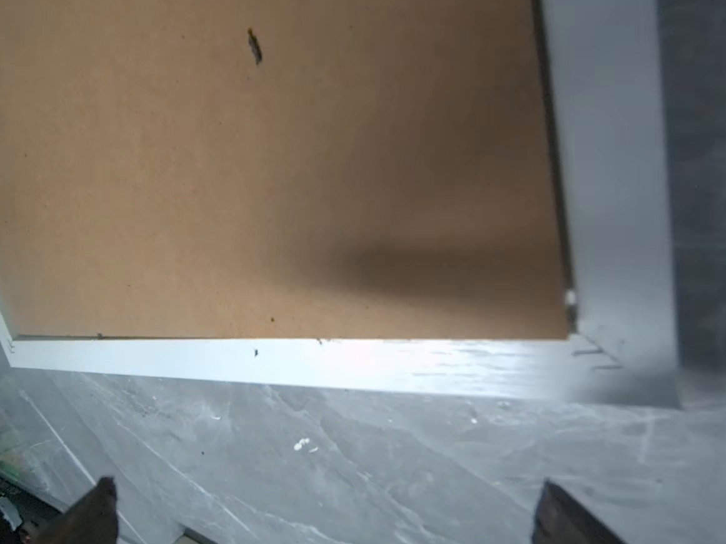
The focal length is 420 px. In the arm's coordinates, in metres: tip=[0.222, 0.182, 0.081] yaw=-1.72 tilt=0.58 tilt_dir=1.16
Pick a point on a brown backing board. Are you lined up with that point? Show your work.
Brown backing board: at (201, 193)
Going straight down, the gripper lands at: (418, 366)
Error right in the image ≈ -0.082 m
Error up in the image ≈ 0.052 m
Image right, in the arm's axes = (cos(yaw), sin(yaw)) = (cos(-1.72), sin(-1.72)) = (-0.149, -0.989)
Image up, in the arm's axes = (-sin(yaw), cos(yaw)) = (0.989, -0.149)
Move = error right × image right + error up × image up = -0.082 × (-0.149, -0.989) + 0.052 × (0.989, -0.149) = (0.064, 0.073) m
Goal = tip + move = (0.222, 0.182) + (0.064, 0.073) = (0.286, 0.255) m
Distance to move = √(0.064² + 0.073²) = 0.097 m
Lined up (within 0.02 m)? 0.097 ≥ 0.02, so no
